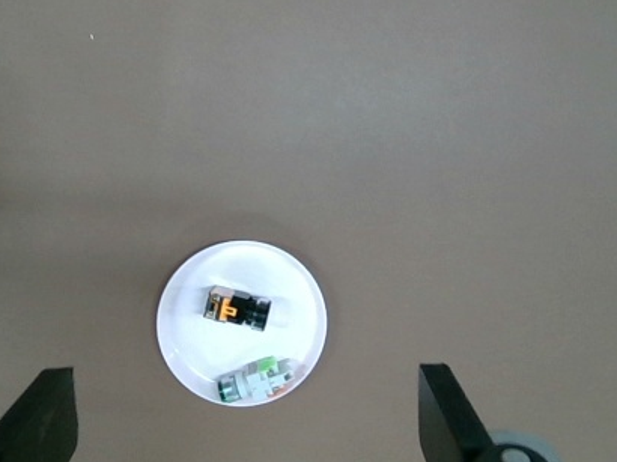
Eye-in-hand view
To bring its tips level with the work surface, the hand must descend 48 cm.
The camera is 64 cm above the work surface.
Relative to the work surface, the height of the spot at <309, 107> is 0 cm.
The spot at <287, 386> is 2 cm above the work surface.
